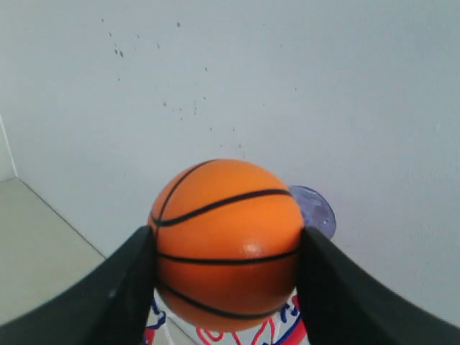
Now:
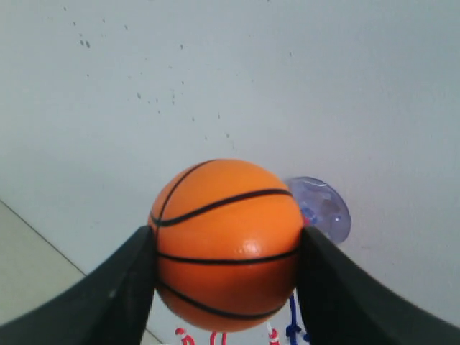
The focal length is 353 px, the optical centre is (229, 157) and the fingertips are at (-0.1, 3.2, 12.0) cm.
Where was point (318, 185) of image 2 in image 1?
[311, 193]
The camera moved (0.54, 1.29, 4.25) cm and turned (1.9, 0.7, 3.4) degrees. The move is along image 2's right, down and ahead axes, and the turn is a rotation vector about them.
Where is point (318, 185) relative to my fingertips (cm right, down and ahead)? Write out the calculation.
Match in image 1: (311, 193)
Lens distortion: small
With the camera's turn undone = (311, 193) rotated by (-1.9, -0.7, -3.4) degrees = (309, 200)
Shift in y = 200 − 185 = 15 px
Pixels from centre = 200 − 157 = 43 px
Depth = (focal length × move down − pixels from centre × move ahead) ÷ shift = (353 × 1.29 − 43 × 4.25) ÷ 15 = (455.37 − 182.75) ÷ 15 = 272.62 ÷ 15 = 18.2 cm
Right of the camera = (x − centre x) × depth ÷ focal length = (318 − 229) × 18.2 ÷ 353 = 4.6 cm
Down from the camera = (y − centre y) × depth ÷ focal length = (185 − 157) × 18.2 ÷ 353 = 1.4 cm
From the fingertips = (right, down, depth) − fingertips = (4.6, 1.4, 18.2) − (-0.1, 3.2, 12.0) = (4.7, -1.8, 6.2) cm
Between the fingers? no
